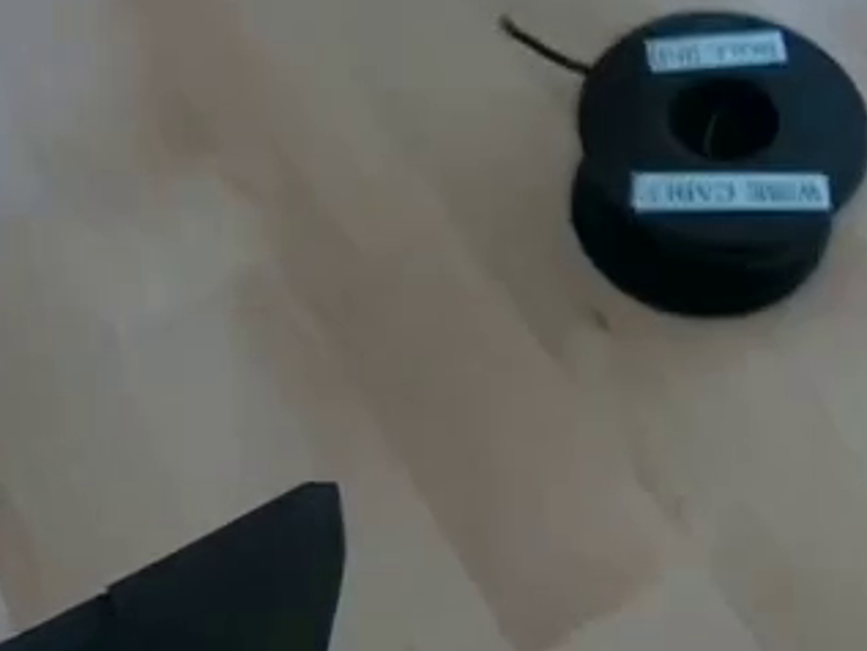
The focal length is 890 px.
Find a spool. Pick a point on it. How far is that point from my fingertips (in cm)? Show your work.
Where the fingertips would meet: pixel (627, 516), depth ≈ 10.9 cm
Spool: pixel (723, 162), depth ≈ 19.7 cm
Forward = object depth − fingertip depth = 19.7 − 10.9 = 8.8 cm
Right of the fingertips ≈ 3.0 cm
Down from the fingertips ≈ -6.3 cm
Straight-line distance = √(forward² + right² + down²) = √(8.8² + 3.0² + (-6.3)²) = 11.2 cm
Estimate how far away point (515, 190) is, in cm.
23.4
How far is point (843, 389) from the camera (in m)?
0.210
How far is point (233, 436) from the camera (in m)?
0.203
